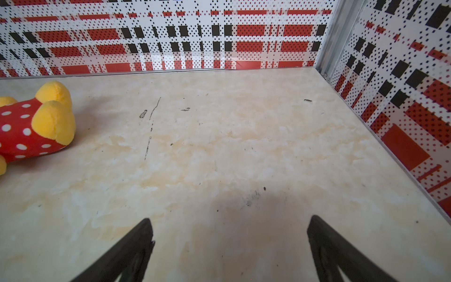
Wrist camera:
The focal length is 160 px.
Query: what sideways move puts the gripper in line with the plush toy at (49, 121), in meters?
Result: left: 0.213
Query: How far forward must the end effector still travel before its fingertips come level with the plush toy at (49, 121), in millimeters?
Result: 118
